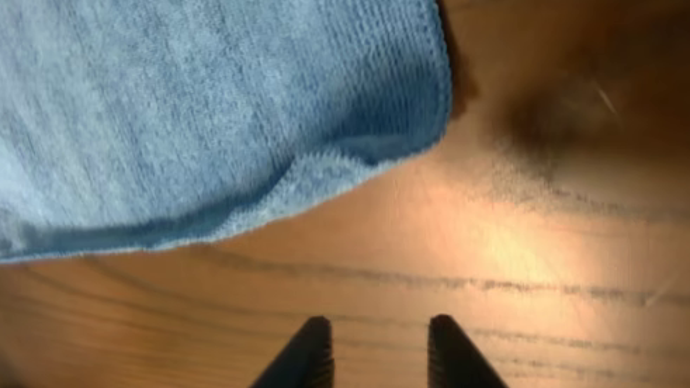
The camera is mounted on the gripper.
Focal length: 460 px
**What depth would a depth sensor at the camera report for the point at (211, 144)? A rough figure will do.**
6 in

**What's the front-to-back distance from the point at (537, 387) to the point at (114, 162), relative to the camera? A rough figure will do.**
2 in

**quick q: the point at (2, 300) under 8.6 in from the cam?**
no

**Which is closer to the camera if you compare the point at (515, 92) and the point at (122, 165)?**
the point at (515, 92)

